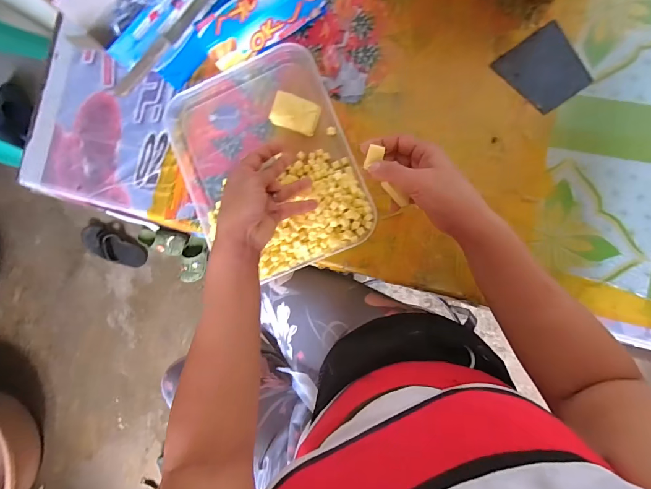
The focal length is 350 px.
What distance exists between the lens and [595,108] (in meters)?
0.471

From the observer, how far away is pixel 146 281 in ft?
4.462

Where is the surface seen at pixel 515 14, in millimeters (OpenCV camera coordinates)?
(261, -316, 482)

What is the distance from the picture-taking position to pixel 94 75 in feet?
1.867

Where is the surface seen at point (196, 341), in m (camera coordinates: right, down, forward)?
(-0.129, 0.098, 0.351)

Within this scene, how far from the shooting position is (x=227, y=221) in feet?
1.192

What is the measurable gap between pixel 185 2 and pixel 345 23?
23.5cm

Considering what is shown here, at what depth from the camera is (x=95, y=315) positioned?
1373mm

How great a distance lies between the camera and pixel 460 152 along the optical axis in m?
0.486

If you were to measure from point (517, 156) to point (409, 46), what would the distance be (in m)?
0.215

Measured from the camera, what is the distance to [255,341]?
376 millimetres

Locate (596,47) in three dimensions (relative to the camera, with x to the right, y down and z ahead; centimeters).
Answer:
(35.8, -25.9, 46.3)

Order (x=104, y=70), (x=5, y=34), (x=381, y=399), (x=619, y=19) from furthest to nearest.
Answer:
(x=5, y=34)
(x=104, y=70)
(x=619, y=19)
(x=381, y=399)

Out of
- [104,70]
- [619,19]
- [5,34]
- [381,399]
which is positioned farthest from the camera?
[5,34]

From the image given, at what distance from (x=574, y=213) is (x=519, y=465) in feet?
1.189

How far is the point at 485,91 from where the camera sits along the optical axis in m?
0.483

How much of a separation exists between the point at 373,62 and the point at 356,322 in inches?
14.85

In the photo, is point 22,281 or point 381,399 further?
point 22,281

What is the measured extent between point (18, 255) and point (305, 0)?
5.349 feet

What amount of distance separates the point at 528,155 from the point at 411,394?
0.344m

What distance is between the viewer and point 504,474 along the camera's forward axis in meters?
0.201

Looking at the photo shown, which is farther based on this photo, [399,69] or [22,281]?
[22,281]

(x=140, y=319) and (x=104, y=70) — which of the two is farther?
(x=140, y=319)
